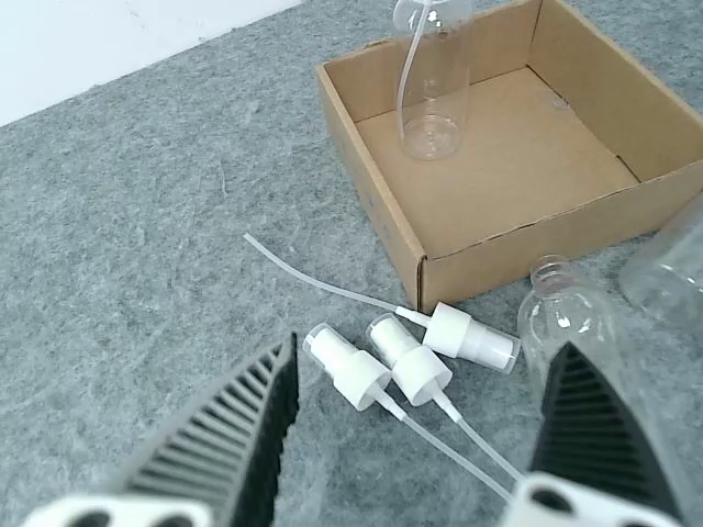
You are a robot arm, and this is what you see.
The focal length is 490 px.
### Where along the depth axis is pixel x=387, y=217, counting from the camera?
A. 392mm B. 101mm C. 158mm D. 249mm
D. 249mm

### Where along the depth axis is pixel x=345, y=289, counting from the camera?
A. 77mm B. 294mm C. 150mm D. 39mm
B. 294mm

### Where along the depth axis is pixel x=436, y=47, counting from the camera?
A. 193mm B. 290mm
B. 290mm

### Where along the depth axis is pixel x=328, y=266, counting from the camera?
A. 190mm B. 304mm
B. 304mm

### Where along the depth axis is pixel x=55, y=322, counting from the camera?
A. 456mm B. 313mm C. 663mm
B. 313mm

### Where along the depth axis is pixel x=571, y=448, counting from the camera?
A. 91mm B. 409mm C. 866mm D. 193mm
A. 91mm

